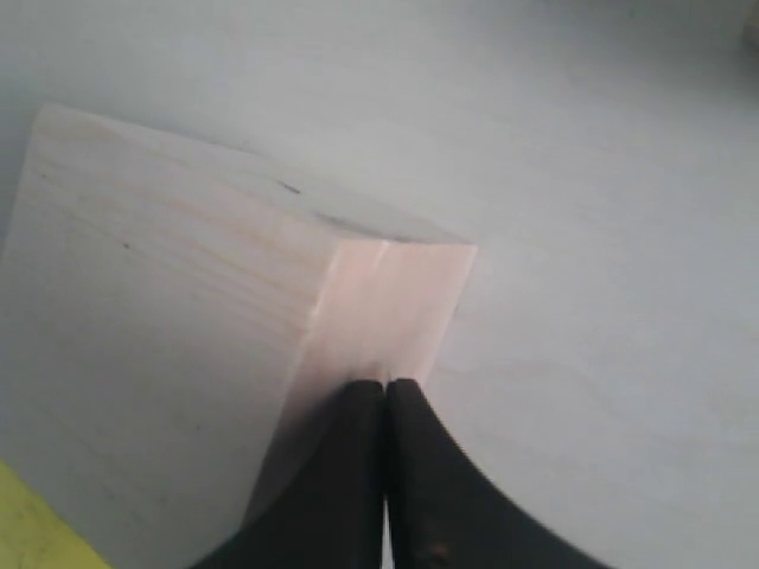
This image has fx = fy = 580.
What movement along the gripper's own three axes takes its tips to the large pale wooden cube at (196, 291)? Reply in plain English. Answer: It's 1.4 in left, 1.2 in up and 0.0 in back.
